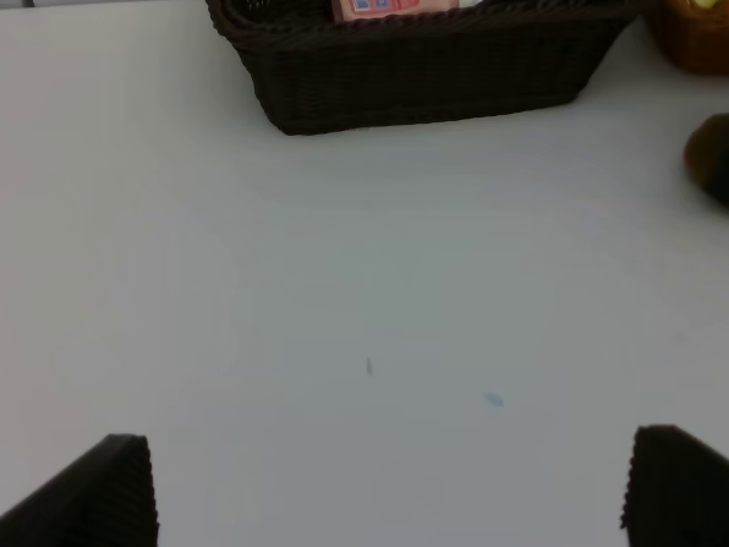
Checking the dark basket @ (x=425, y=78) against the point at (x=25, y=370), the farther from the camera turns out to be the dark basket @ (x=425, y=78).
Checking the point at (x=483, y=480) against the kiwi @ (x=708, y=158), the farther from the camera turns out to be the kiwi @ (x=708, y=158).
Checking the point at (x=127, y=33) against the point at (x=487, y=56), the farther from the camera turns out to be the point at (x=127, y=33).
